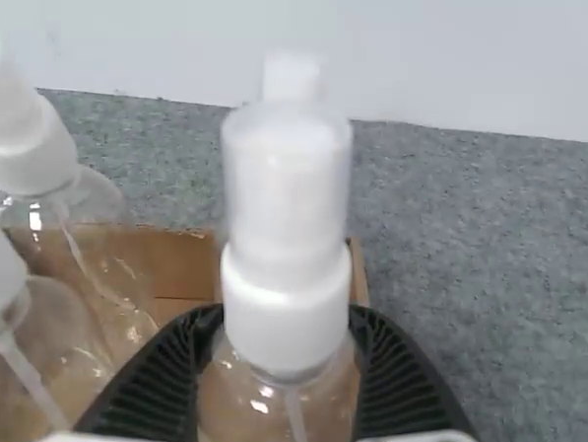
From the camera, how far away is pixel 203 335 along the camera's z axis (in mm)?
113

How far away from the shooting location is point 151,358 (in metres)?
0.101

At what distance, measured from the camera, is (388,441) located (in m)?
0.080

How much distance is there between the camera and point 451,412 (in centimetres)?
8.7

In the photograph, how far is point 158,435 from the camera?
0.084 meters

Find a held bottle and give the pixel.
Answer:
(286, 280)

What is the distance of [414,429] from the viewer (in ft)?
0.275

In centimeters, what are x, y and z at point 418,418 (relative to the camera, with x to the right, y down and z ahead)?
(2.4, 3.8, 8.6)

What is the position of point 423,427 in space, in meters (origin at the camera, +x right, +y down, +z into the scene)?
(0.025, 0.039, 0.084)

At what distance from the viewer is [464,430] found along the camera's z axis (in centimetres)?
8.2

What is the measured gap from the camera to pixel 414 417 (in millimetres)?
86
